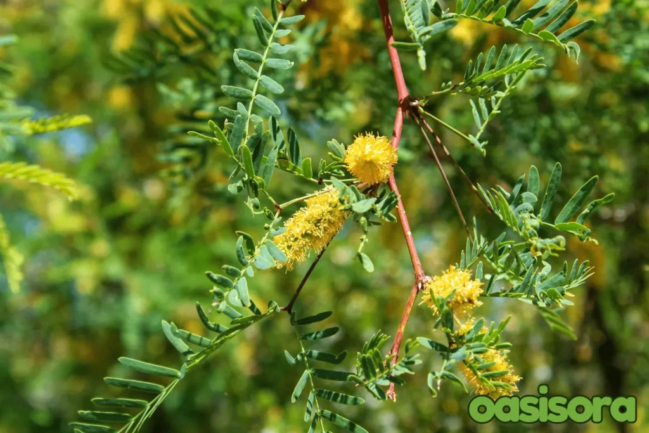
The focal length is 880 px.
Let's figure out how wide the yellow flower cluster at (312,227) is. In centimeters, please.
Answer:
1.2
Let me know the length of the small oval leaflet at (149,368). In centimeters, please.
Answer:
1.6
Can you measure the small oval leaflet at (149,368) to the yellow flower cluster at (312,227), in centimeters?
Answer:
5.5
